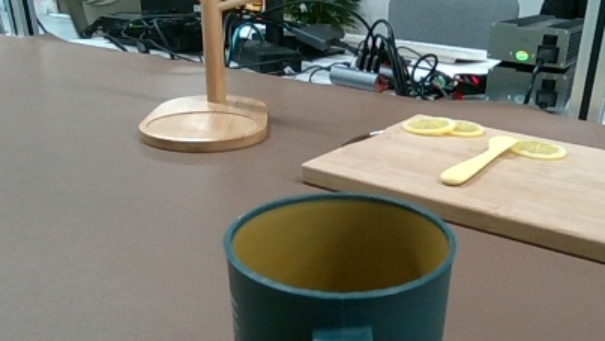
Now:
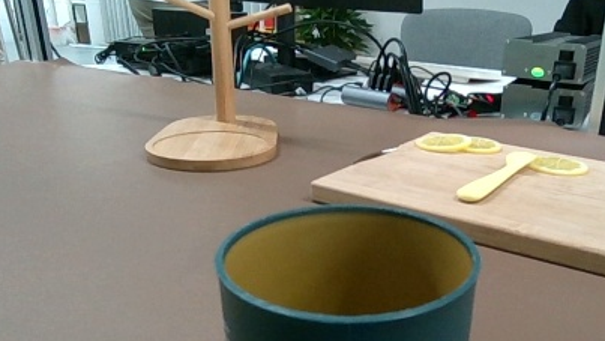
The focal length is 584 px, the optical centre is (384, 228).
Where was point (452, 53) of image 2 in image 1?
[440, 32]
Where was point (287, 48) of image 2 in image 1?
[275, 26]
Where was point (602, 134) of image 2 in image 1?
[582, 118]
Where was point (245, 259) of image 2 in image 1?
[248, 242]
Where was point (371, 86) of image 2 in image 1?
[359, 66]
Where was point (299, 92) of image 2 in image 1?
[288, 71]
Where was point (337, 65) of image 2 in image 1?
[325, 44]
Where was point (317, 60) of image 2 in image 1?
[305, 39]
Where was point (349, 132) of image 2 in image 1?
[337, 114]
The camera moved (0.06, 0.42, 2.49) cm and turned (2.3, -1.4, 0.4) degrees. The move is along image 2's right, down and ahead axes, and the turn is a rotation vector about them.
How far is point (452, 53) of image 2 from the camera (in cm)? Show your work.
In image 1: (440, 32)
Lens distortion: small
Without the rotation = (440, 32) rotated by (-2.3, 1.4, -0.4) degrees = (452, 57)
Shift in y = 57 - 53 = 4 px, too small to triangulate
Estimated depth ≈ 194.8 cm
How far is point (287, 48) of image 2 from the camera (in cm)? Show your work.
In image 1: (275, 26)
Lens distortion: small
Without the rotation = (275, 26) rotated by (-2.3, 1.4, -0.4) degrees = (290, 53)
Shift in y = 53 - 48 = 5 px, too small to triangulate
Estimated depth ≈ 122.4 cm
